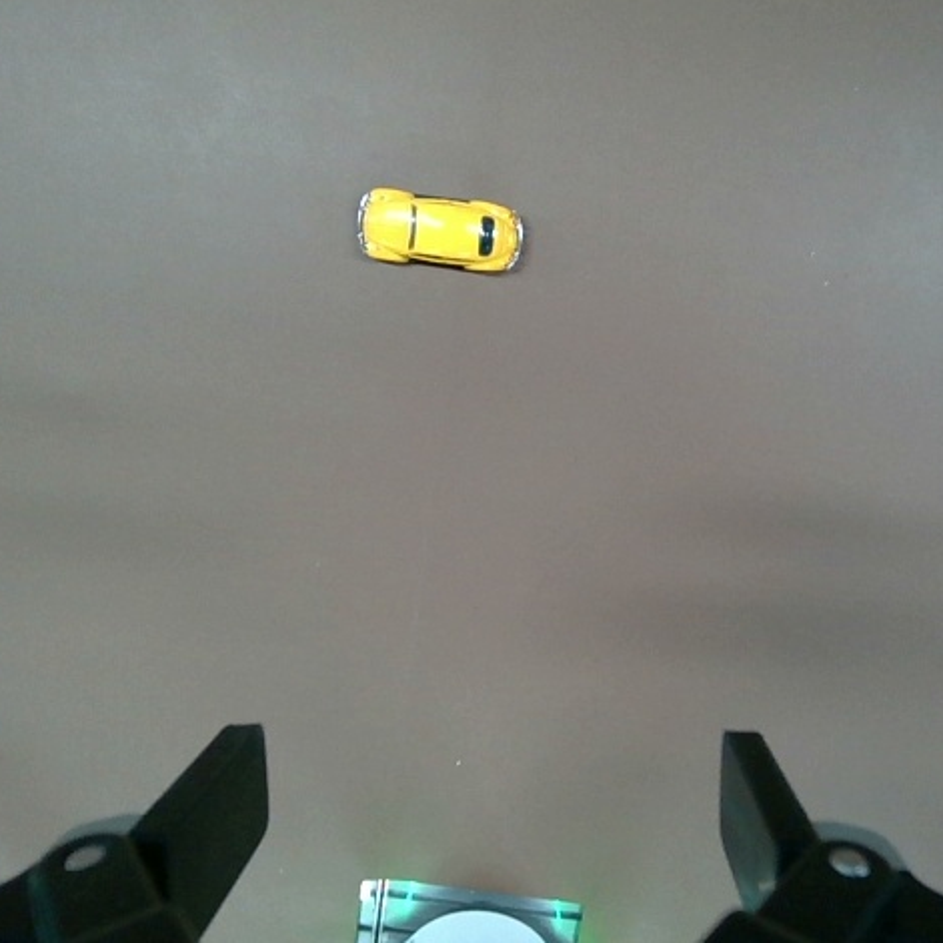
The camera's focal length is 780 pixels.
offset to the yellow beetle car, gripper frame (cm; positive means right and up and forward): [-6.2, 17.4, 37.7]
